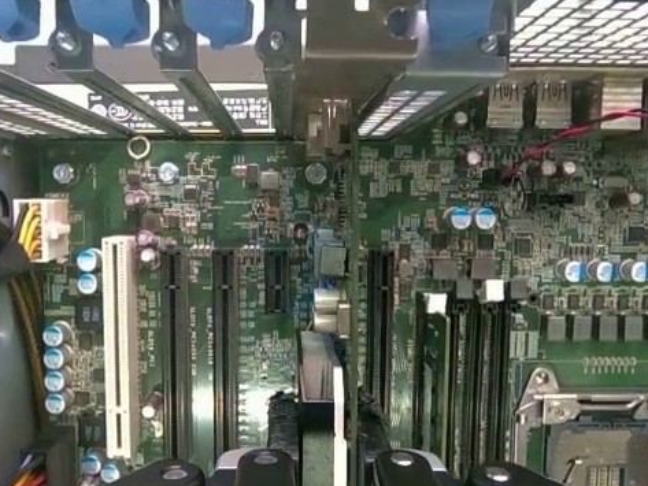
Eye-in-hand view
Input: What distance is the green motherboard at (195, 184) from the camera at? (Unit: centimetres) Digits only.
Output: 21.1
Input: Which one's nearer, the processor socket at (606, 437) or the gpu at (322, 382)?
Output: gpu
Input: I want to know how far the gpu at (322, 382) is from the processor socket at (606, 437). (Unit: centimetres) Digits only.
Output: 15.0
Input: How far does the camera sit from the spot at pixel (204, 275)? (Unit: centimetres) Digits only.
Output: 21.3
